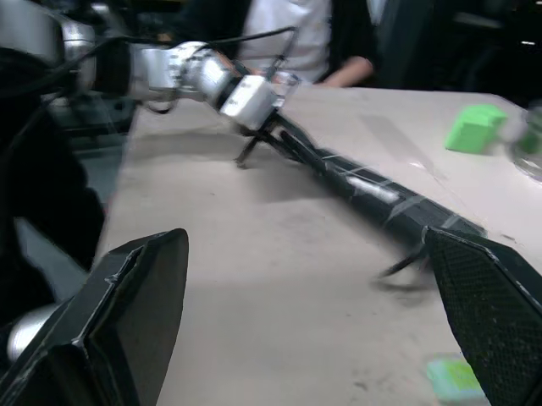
**Who's farther from the camera here, the grid pouch at x=380, y=199 or pixel x=149, y=248?**
grid pouch at x=380, y=199

**Who's farther from the camera here, pixel x=107, y=258 or pixel x=364, y=140?**
pixel x=364, y=140

**Who's farther from the camera here, pixel x=396, y=367 or pixel x=233, y=201?**
pixel x=233, y=201

**Who's farther from the camera here, pixel x=340, y=248 or pixel x=350, y=27?**
pixel x=350, y=27

**The grid pouch at x=380, y=199 to pixel x=233, y=201, how far (centimeters)? Digits only.**
14.5

**What distance separates pixel x=149, y=248 from pixel x=107, y=258 (centimeters)? Digits only.**
0.9

